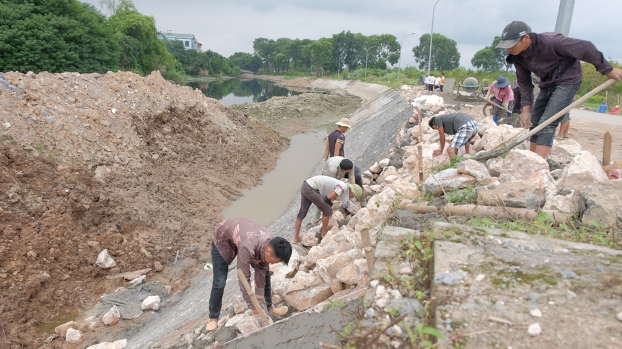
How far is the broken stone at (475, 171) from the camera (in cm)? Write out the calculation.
Opposite edges: (459, 164), (490, 176)
Actual size ≈ 35.2 cm
Apparent size = √((490 − 459)² + (176 − 164)²) = 33 px
Focal length ≈ 350 px
Distance from the camera = focal length × actual size ÷ apparent size = 350 × 35.2 ÷ 33 = 373.3 cm
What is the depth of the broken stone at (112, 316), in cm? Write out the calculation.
Opposite edges: (103, 324), (118, 310)
Actual size ≈ 26.6 cm
Apparent size = √((118 − 103)² + (324 − 310)²) = 21 px
Distance from the camera = focal length × actual size ÷ apparent size = 350 × 26.6 ÷ 21 = 443.3 cm
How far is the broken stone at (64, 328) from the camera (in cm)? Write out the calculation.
Opposite edges: (59, 336), (74, 321)
Actual size ≈ 26.6 cm
Apparent size = √((74 − 59)² + (336 − 321)²) = 21 px
Distance from the camera = focal length × actual size ÷ apparent size = 350 × 26.6 ÷ 21 = 443.3 cm
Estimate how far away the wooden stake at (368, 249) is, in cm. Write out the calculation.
Opposite edges: (363, 228), (372, 274)
Actual size ≈ 32.5 cm
Apparent size = √((372 − 363)² + (274 − 228)²) = 47 px
Distance from the camera = focal length × actual size ÷ apparent size = 350 × 32.5 ÷ 47 = 242.0 cm
